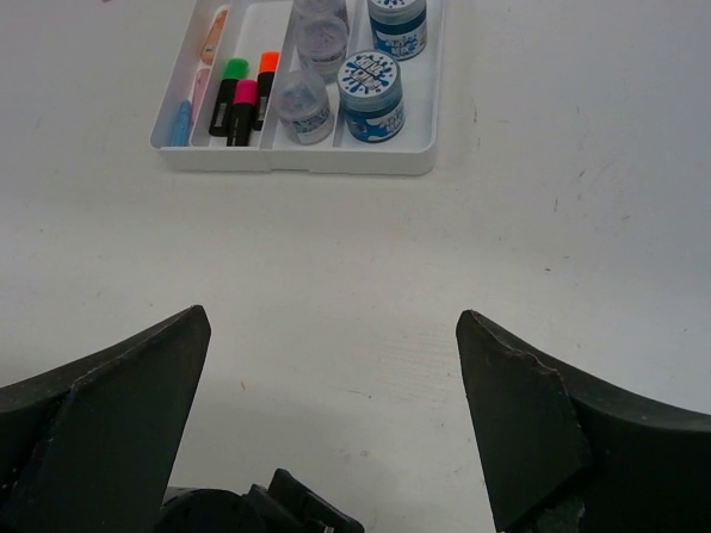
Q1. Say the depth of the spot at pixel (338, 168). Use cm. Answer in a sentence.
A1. Its depth is about 49.8 centimetres.

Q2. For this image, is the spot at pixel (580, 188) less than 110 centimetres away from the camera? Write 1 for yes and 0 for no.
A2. 1

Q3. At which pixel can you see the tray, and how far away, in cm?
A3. (327, 163), 49.3 centimetres

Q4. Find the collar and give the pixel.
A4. I can't spot any collar.

